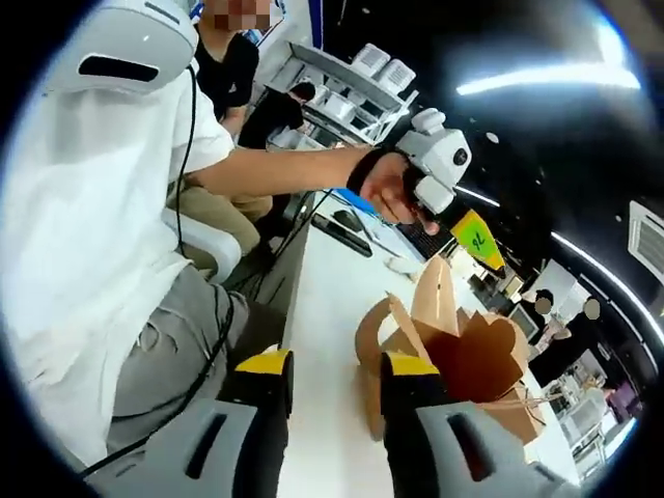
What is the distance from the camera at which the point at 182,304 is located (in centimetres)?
19.9

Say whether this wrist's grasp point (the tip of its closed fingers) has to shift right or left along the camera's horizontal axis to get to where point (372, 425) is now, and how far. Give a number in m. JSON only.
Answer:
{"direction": "right", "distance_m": 0.021}

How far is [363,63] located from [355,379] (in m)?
2.523

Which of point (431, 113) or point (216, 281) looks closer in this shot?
point (431, 113)

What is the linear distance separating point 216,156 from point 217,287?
210 millimetres

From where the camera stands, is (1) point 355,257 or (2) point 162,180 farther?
(1) point 355,257

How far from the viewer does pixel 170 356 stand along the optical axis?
0.480 feet

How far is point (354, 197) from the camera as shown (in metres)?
1.164

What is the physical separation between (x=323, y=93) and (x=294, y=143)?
0.615 m

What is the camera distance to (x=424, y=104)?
2.962m

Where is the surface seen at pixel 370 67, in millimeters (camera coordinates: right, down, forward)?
(349, -1890, 1650)

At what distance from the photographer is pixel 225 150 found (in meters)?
0.281

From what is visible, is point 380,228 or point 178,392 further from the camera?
point 380,228

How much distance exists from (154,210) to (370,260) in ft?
1.489

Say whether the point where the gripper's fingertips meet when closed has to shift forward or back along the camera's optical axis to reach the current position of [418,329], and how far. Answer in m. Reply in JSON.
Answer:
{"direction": "forward", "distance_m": 0.068}

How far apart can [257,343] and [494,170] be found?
14.604 feet

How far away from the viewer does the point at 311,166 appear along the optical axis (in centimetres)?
27.6

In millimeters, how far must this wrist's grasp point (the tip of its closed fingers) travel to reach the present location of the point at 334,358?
97

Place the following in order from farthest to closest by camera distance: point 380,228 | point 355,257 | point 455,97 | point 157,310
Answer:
point 455,97 → point 380,228 → point 355,257 → point 157,310

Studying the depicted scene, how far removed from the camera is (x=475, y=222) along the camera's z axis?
0.139m

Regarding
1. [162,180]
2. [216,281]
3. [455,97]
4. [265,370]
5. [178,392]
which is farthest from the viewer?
[455,97]

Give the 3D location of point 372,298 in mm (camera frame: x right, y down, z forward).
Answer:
(62, 83, 369)

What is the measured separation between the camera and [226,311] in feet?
0.944

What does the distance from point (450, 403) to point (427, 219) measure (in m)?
0.218

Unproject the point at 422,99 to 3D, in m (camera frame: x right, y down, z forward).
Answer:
(1.463, -2.592, 2.860)

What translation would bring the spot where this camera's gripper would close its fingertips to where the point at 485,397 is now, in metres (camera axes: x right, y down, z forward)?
(0.125, 0.080, 0.003)

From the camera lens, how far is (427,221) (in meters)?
0.239
